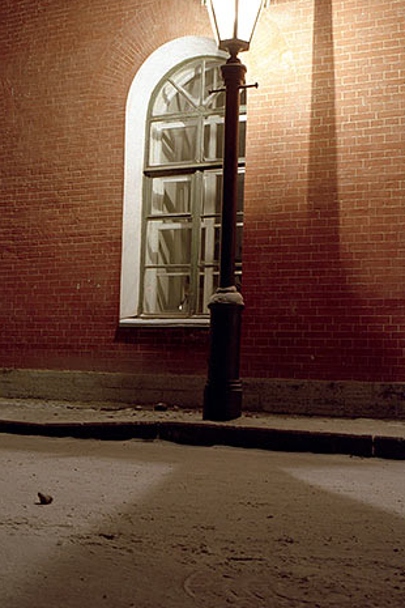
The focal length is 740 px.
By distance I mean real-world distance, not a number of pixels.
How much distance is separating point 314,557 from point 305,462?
230 centimetres

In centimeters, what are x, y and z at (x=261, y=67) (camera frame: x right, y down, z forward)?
(60, -239, 741)

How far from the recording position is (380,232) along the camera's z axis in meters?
6.80

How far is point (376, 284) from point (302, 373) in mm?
1088

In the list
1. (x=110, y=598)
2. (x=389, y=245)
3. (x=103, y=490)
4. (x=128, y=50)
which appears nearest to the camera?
(x=110, y=598)

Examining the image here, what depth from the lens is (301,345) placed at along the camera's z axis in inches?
277

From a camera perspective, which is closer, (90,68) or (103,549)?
(103,549)

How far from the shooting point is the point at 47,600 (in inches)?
81.5

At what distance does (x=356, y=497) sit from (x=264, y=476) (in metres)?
0.69

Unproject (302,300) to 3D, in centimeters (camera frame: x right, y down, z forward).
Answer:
(96, -4, 709)

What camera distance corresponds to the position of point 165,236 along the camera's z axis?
329 inches

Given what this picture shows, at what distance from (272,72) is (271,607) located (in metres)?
6.18

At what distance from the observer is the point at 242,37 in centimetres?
642

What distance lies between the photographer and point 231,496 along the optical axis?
3.66 meters

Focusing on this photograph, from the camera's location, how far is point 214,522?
10.2 ft

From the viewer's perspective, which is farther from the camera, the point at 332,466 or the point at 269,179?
the point at 269,179

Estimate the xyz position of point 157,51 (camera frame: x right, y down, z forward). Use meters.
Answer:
(-0.49, -2.76, 8.04)

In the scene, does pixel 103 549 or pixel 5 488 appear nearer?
pixel 103 549

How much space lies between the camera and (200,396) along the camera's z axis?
7373 millimetres

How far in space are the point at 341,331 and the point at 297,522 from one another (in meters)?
3.92

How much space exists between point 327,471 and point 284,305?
287 centimetres

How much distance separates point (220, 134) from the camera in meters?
8.25

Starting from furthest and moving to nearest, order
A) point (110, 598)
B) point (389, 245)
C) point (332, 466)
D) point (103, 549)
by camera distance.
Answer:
point (389, 245) → point (332, 466) → point (103, 549) → point (110, 598)
